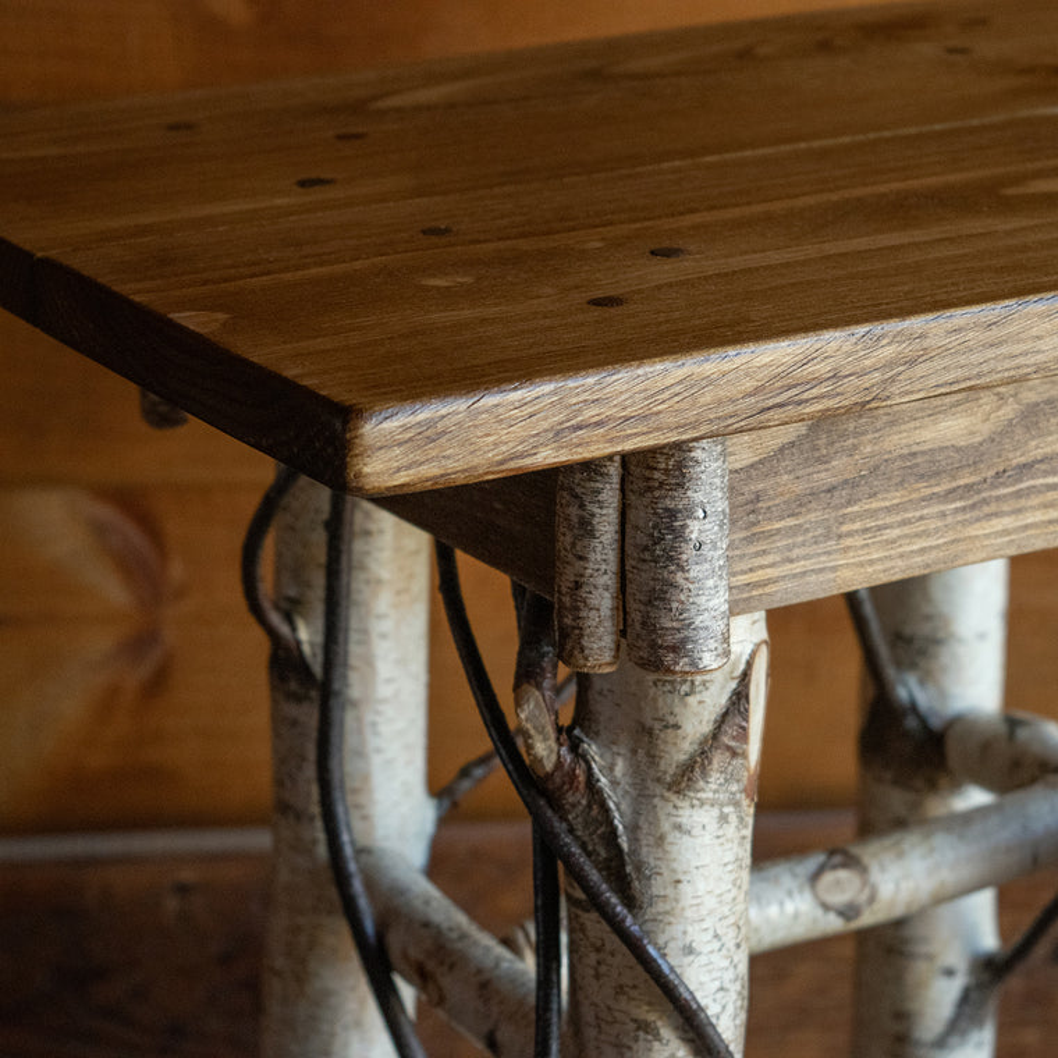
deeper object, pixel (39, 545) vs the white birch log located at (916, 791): pixel (39, 545)
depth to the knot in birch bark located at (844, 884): 129.0 centimeters
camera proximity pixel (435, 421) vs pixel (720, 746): pixel (435, 421)
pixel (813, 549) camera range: 99.0 centimeters
